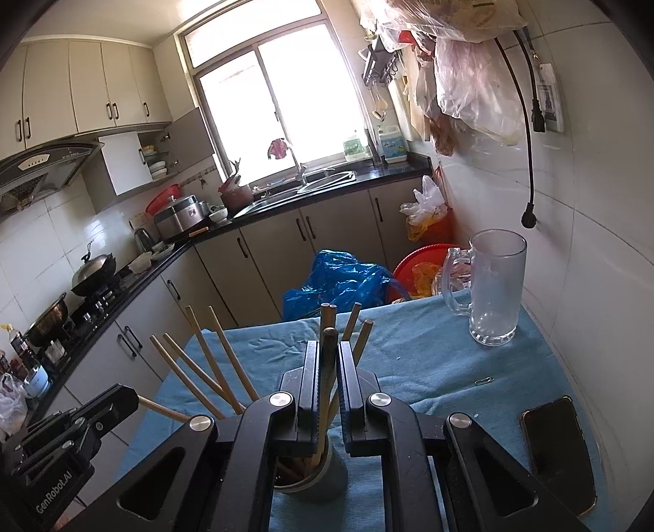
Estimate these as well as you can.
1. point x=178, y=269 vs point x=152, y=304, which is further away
Point x=178, y=269.
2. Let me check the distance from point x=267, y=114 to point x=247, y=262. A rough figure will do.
1.1 meters.
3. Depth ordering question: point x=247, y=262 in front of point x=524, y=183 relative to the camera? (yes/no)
No.
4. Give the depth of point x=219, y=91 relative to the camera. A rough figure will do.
1.6 meters.
